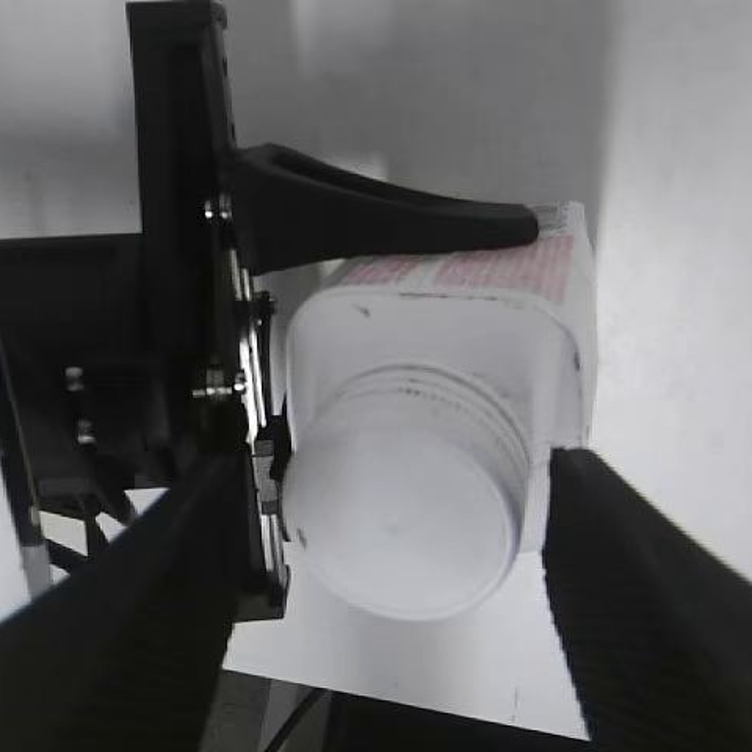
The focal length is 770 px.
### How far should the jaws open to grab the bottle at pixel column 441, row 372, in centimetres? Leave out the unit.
6.0

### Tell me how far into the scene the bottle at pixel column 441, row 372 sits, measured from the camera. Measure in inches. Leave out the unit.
5.4

